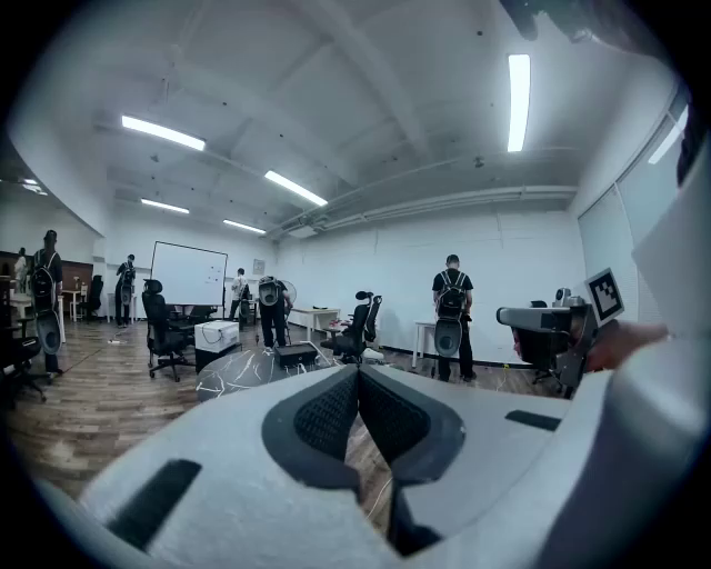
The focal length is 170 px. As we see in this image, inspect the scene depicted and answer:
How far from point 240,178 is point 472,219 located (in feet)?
15.43

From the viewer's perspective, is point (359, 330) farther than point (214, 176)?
No

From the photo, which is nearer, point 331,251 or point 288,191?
point 288,191

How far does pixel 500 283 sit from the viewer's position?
2.37m

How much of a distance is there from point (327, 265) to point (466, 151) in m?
4.20

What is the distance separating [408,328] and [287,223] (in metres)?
4.27

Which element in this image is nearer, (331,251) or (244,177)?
(244,177)

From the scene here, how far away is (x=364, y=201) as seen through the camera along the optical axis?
3958 millimetres

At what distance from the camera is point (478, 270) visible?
2.60 m

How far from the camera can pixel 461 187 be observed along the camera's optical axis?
9.005 feet

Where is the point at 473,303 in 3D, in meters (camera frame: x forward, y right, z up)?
(2.594, 2.076, -0.364)

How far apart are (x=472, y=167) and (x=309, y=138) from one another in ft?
9.90

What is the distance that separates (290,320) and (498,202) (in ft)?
21.76

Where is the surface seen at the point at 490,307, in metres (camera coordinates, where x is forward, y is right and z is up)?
(2.426, 2.318, -0.413)

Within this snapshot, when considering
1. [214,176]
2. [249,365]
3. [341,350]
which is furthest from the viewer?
[214,176]

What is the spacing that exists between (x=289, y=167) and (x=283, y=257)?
145.78 inches

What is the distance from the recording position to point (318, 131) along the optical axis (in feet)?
7.36

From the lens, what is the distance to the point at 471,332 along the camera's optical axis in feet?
8.41

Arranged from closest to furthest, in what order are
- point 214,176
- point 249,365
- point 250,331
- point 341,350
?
point 249,365
point 341,350
point 214,176
point 250,331

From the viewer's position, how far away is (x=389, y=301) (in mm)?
3525

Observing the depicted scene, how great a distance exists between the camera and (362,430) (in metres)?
1.23

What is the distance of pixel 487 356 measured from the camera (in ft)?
7.72

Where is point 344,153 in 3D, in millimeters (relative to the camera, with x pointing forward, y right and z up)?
(2797, -215, 2534)
